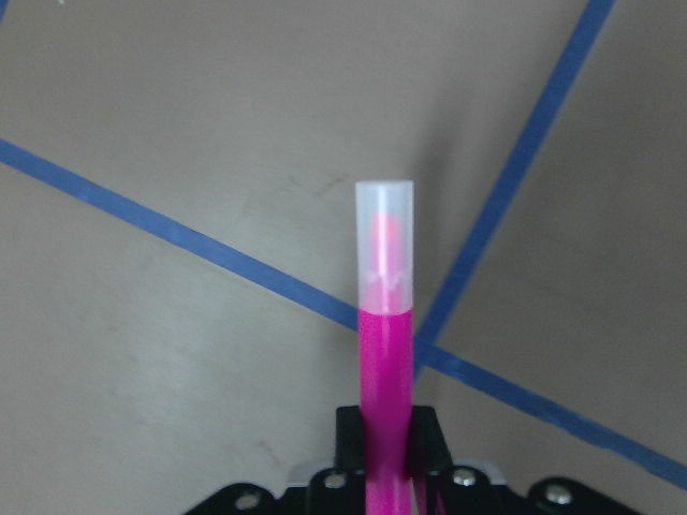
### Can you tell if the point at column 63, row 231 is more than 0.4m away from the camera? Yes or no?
no

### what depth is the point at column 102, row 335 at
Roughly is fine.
0.24m

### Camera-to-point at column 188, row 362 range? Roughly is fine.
0.23m

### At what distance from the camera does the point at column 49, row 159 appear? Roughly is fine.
0.23m

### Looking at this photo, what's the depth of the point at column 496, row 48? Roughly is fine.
0.21m

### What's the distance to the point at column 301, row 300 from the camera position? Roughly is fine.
0.23m

